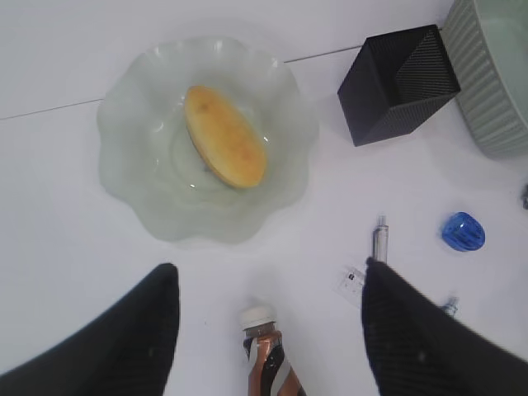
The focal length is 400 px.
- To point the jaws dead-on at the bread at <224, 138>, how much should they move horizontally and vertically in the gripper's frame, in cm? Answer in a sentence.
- In the gripper frame, pointing the fingers straight at the bread at <224, 138> calls for a shift of 4.3cm to the left and 2.6cm down.
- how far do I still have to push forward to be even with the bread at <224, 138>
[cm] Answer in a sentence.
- The approach-axis offset between the TCP and the bread at <224, 138> is 28.0cm.
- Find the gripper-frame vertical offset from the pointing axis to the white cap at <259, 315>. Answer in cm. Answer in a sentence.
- In gripper coordinates, the vertical correction needed to align with the white cap at <259, 315> is 17.9cm down.
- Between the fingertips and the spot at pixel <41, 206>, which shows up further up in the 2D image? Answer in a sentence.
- The spot at pixel <41, 206> is further up in the 2D image.
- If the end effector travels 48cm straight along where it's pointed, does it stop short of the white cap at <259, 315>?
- no
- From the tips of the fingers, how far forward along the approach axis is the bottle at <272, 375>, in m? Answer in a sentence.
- The fingertips would draw level with the bottle at <272, 375> after a forward move of 0.176m.
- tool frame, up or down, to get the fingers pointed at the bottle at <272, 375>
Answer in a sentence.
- To aim directly at the bottle at <272, 375>, the end effector must shift, in its own frame, down.
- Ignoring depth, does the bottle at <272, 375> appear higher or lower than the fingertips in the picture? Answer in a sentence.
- The bottle at <272, 375> is lower in the picture.
